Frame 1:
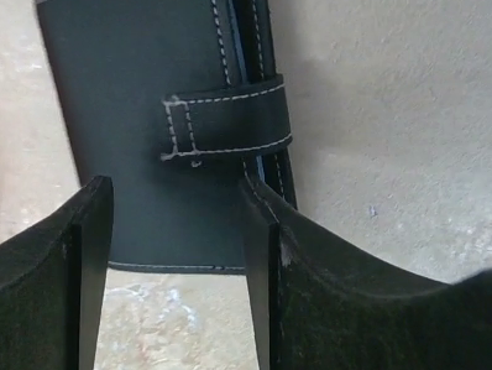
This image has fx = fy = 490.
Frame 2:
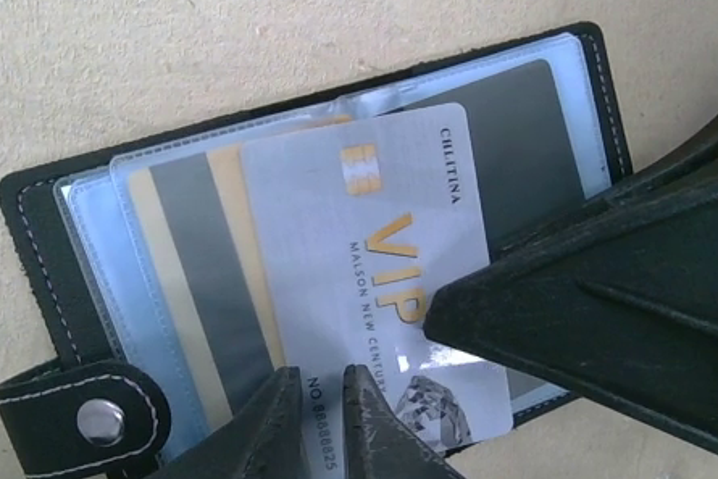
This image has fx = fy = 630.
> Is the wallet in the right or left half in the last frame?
Right.
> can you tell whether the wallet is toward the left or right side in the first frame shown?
Left.
